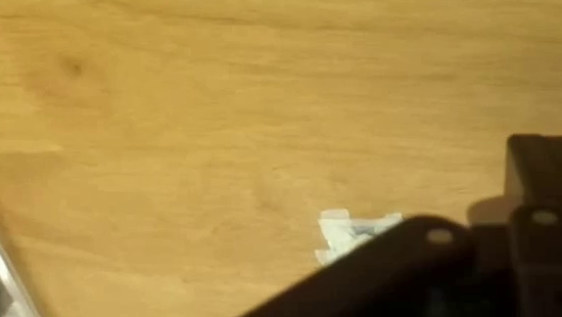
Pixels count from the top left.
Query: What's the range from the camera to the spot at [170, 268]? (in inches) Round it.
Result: about 15 in
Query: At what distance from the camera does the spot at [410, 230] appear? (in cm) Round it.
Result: about 12 cm
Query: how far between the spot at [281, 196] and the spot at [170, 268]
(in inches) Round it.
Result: about 3 in
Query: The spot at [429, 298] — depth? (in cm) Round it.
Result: about 11 cm
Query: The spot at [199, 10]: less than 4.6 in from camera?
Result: no
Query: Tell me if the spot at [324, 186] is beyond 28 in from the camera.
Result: no
